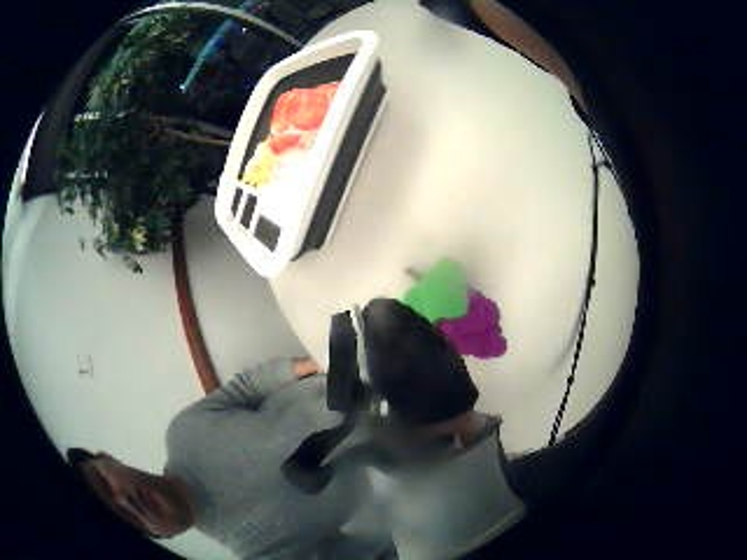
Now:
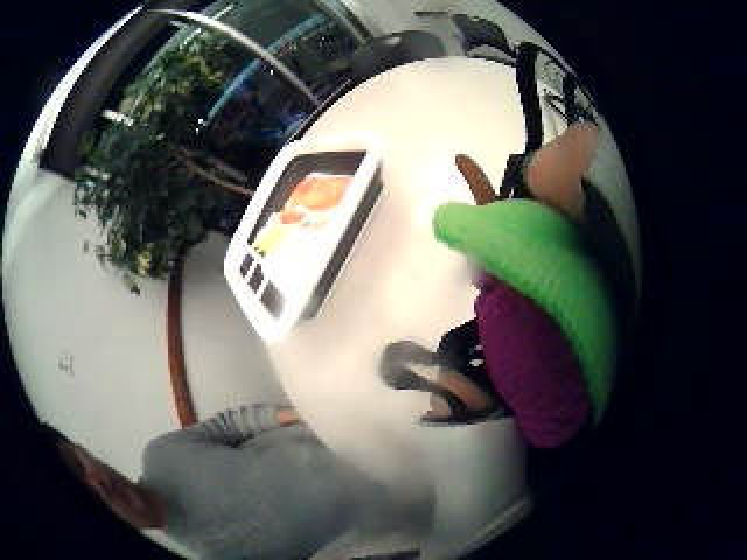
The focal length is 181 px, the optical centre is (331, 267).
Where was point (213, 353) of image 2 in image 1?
[227, 313]
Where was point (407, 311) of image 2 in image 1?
[430, 227]
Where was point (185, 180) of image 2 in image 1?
[167, 146]
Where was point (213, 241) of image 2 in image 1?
[207, 202]
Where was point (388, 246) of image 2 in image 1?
[400, 154]
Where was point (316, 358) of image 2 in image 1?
[327, 295]
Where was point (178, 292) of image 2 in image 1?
[183, 258]
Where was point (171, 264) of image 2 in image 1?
[168, 233]
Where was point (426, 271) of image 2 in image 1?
[449, 178]
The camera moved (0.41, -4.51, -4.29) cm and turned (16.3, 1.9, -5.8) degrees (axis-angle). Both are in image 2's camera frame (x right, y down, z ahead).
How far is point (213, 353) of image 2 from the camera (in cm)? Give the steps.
Match in image 1: (227, 313)
Lens distortion: too large to triangulate
Depth by eye ≈ 106.2 cm
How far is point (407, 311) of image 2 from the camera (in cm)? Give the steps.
Match in image 1: (430, 227)
Lens distortion: too large to triangulate
Depth by eye ≈ 25.9 cm
